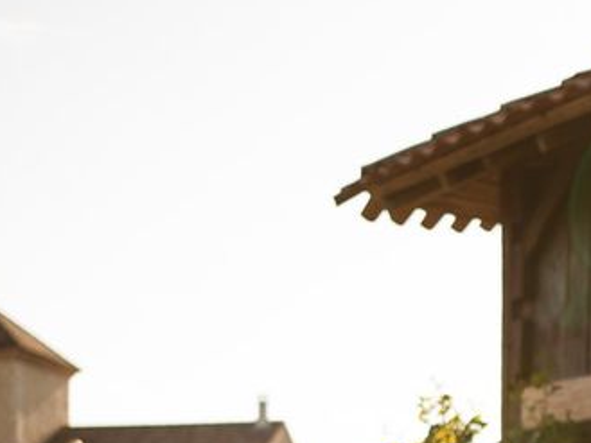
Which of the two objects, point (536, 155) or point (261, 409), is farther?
point (261, 409)

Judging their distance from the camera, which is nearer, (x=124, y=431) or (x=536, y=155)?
(x=536, y=155)

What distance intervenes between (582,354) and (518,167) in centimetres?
168

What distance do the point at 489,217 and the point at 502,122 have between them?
261cm

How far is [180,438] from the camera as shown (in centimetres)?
5164

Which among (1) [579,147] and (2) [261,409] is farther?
(2) [261,409]

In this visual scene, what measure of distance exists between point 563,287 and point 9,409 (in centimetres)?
4072

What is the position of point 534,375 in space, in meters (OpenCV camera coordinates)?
(1.85, 1.20, 12.37)

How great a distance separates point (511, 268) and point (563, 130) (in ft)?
5.06

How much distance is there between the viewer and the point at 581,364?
12.2 m

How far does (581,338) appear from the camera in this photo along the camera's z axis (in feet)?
40.3

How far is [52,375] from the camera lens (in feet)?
176

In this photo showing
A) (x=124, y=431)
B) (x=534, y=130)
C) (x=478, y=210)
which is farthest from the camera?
(x=124, y=431)

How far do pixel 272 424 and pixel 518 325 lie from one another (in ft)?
131

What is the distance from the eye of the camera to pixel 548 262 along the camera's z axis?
12734mm

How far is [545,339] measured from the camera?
12.7m

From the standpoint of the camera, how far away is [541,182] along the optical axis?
12887 mm

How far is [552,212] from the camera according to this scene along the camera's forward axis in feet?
41.1

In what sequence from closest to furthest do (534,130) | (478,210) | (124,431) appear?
1. (534,130)
2. (478,210)
3. (124,431)

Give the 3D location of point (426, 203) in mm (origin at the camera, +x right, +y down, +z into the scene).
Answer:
(1094, -150, 13358)

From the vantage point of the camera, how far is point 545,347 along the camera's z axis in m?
12.7

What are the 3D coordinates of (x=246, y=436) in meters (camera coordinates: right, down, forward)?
(-1.54, 6.88, 51.46)

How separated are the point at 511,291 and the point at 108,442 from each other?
4049cm
